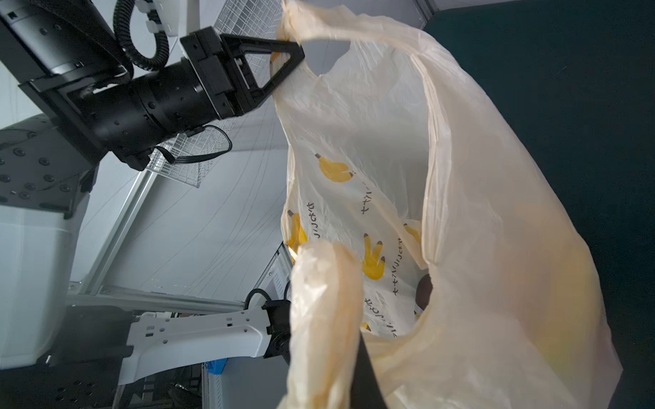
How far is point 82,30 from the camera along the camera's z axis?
0.190 m

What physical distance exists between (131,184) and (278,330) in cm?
43.0

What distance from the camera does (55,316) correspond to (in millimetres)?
281

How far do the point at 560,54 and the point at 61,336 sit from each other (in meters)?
0.782

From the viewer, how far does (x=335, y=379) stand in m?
0.065

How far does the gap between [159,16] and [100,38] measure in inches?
1.86

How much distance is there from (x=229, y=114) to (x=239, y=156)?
400 millimetres

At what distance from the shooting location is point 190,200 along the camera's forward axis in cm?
61.5

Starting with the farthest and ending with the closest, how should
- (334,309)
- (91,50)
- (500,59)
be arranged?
1. (500,59)
2. (91,50)
3. (334,309)

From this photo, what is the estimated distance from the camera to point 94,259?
586 millimetres

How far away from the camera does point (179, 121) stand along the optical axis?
0.759 feet

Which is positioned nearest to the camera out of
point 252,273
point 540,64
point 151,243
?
point 540,64

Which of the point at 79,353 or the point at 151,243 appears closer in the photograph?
the point at 79,353

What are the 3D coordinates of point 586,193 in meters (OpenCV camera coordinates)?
(0.337, -0.014, 0.293)

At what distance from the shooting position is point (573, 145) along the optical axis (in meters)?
0.317

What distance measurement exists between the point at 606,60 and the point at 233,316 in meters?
0.681

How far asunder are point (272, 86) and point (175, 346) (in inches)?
13.84

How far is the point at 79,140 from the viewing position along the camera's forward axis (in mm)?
210

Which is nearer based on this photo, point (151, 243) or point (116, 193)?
point (116, 193)

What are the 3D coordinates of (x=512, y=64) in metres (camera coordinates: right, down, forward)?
(0.346, -0.247, 0.420)

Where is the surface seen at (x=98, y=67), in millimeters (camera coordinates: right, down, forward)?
(-186, -105, 202)

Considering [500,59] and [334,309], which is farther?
[500,59]

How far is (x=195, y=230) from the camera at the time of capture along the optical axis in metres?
0.659
